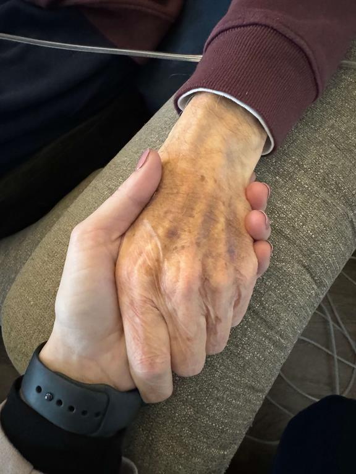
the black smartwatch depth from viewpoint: 39 cm
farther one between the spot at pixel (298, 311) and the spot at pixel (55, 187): The spot at pixel (55, 187)
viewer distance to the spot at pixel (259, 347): 43 cm
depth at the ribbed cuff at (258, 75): 41 cm
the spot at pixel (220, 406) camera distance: 42 cm
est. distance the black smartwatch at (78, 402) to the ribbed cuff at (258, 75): 22 cm
